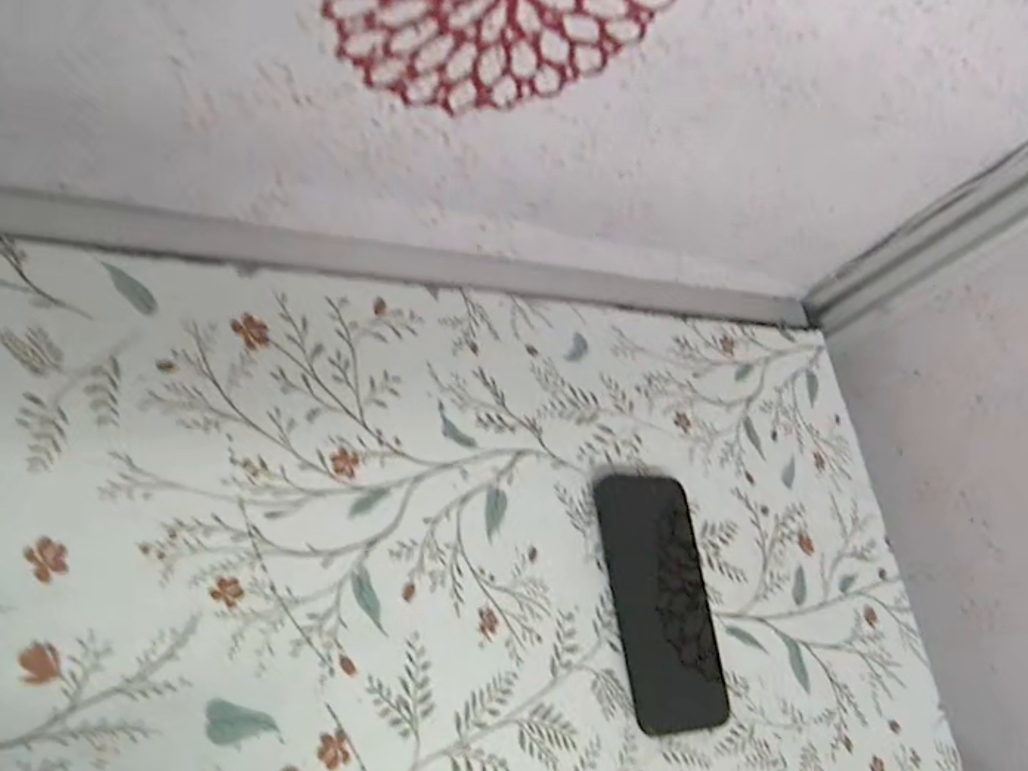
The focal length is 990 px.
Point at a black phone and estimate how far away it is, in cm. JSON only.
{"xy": [640, 502], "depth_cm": 58.9}
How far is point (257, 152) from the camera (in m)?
0.489
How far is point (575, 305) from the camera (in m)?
0.637
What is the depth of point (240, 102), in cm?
45.4
